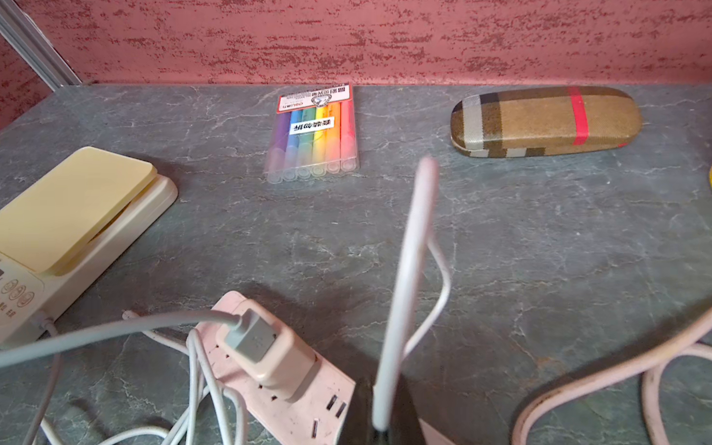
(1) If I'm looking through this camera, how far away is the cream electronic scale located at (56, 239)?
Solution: 0.295 metres
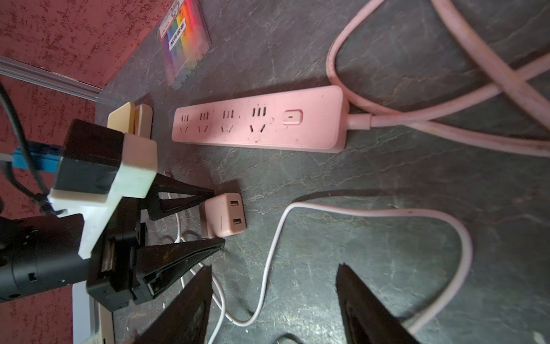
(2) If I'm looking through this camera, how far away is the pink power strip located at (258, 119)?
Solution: 0.178 metres
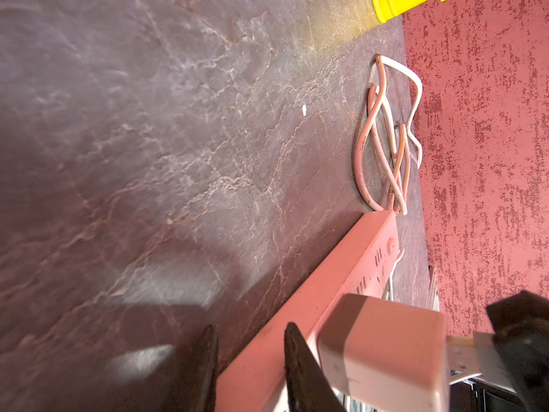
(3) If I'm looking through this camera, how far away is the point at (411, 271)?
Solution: 0.441 metres
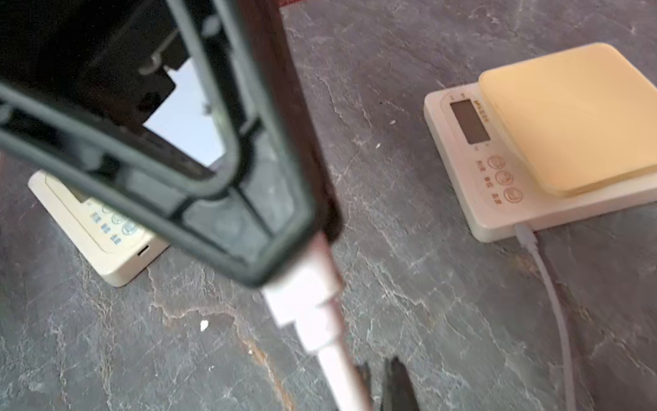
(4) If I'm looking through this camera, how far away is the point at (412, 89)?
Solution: 0.395 metres
